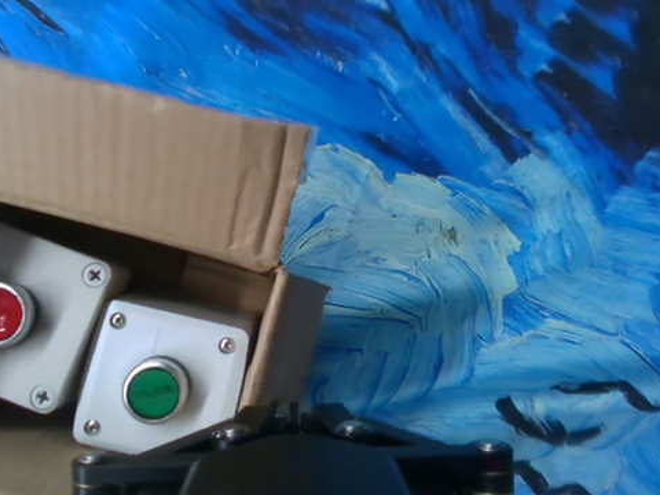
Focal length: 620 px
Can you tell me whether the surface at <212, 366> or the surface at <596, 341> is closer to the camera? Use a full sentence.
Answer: Looking at the surface at <212, 366> and the surface at <596, 341>, the camera sits closer to the surface at <212, 366>.
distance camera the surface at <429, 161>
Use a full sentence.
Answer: The surface at <429, 161> appears at a camera distance of 0.385 metres.
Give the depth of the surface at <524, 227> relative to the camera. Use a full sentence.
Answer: The depth of the surface at <524, 227> is 0.388 metres.
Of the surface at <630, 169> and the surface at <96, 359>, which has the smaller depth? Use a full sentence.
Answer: Weighing the surface at <630, 169> against the surface at <96, 359> for camera distance, the nearer is the surface at <96, 359>.
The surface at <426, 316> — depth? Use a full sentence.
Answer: Relative to the camera, the surface at <426, 316> sits at a depth of 0.380 metres.
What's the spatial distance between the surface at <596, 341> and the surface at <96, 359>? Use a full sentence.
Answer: Between the surface at <596, 341> and the surface at <96, 359>, the distance is 0.288 metres.
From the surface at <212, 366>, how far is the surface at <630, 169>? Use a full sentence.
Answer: The straight-line distance between the surface at <212, 366> and the surface at <630, 169> is 0.281 metres.
